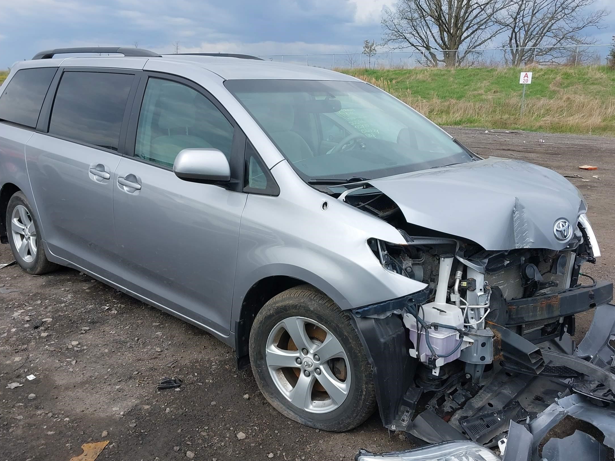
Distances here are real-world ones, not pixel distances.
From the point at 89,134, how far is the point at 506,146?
13901mm

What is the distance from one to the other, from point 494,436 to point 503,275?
869 millimetres

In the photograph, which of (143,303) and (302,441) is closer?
(302,441)

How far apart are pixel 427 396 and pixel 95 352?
2301 millimetres

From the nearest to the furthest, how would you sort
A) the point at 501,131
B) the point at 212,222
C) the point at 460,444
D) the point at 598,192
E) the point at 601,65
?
1. the point at 460,444
2. the point at 212,222
3. the point at 598,192
4. the point at 501,131
5. the point at 601,65

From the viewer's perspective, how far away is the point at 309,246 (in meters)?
2.74

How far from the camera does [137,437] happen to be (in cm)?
288

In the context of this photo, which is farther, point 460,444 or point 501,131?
point 501,131

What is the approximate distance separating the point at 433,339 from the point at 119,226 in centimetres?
229

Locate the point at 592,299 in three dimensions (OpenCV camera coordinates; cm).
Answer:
(164, 40, 318)

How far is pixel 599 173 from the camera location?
11462 millimetres

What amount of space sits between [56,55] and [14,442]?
364 cm

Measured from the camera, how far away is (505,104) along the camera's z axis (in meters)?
25.6

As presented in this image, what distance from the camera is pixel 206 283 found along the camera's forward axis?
326 centimetres

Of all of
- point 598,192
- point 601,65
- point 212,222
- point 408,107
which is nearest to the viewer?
point 212,222

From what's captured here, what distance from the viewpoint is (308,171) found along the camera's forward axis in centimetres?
303

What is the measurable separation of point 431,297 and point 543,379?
2.58 feet

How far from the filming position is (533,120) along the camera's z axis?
2319 centimetres

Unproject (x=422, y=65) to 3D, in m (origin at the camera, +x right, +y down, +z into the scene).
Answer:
(7.88, -11.33, 38.10)

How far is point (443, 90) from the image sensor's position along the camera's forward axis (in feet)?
100

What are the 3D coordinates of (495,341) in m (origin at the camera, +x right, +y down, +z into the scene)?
(0.94, 0.56, 2.76)

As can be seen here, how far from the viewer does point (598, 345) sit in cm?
333
